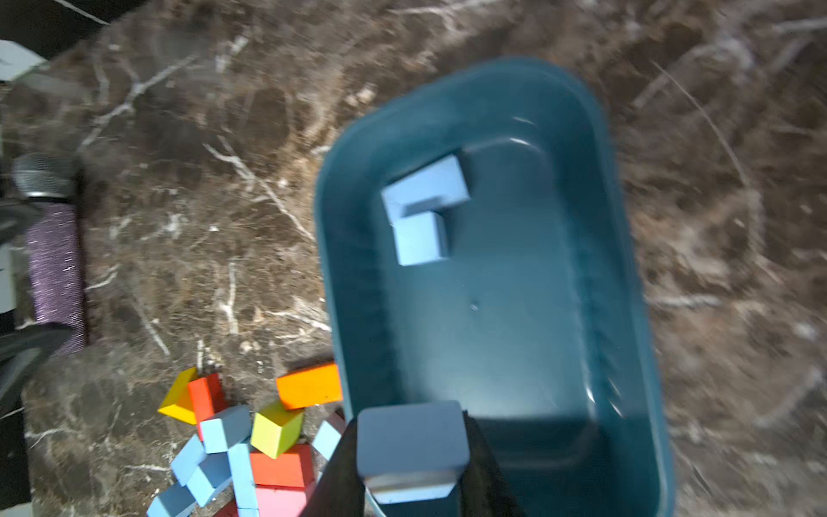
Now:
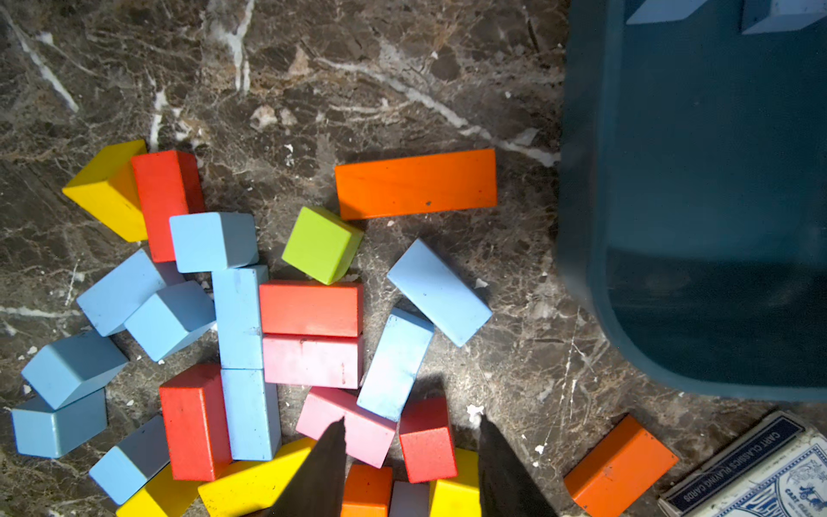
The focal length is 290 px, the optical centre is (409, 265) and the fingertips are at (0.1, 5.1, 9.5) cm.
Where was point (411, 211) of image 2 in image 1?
[318, 402]
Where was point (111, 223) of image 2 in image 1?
[182, 419]
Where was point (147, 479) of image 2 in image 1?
out of view
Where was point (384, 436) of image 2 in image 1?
out of view
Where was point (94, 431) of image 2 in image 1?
out of view
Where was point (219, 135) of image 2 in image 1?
[227, 359]
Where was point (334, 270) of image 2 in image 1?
[277, 451]
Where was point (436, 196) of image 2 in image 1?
[329, 392]
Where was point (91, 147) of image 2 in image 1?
[175, 372]
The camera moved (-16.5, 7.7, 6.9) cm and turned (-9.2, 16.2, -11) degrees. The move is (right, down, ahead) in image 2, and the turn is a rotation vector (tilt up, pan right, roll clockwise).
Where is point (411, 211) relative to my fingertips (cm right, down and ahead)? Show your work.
Match in image 1: (318, 402)
Lens distortion: small
Without the rotation = (318, 402) rotated by (9.2, -16.2, 11) degrees = (202, 335)
Parallax in x = 202 - 411 = -209 px
Pixels from centre = 202 - 409 = -207 px
Depth = (focal length * move right - pixels from centre * move ahead) / parallax = (290 * (-16.5) - (-207) * 6.9) / (-209) = (-4785 - (-1428.3)) / (-209) = -3356.7 / (-209) = 16.1 cm
Right of the camera ≈ 0.1 cm
Down from the camera ≈ -2.8 cm
From the fingertips = (right, down, depth) - fingertips = (0.1, -2.8, 16.1) - (0.1, 5.1, 9.5) = (0.0, -7.9, 6.6) cm
Would the fingertips close on that exact spot? no
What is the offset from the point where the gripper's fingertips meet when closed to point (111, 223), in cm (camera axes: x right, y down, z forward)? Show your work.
Match in image 1: (182, 419)
Lens distortion: small, but non-square pixels can throw off triangulation
Depth ≈ 17.8 cm
Right of the camera ≈ -18.4 cm
Down from the camera ≈ -2.4 cm
From the fingertips = (right, down, depth) - fingertips = (-18.4, -2.4, 17.8) - (0.1, 5.1, 9.5) = (-18.5, -7.5, 8.3) cm
Would the fingertips close on that exact spot? no
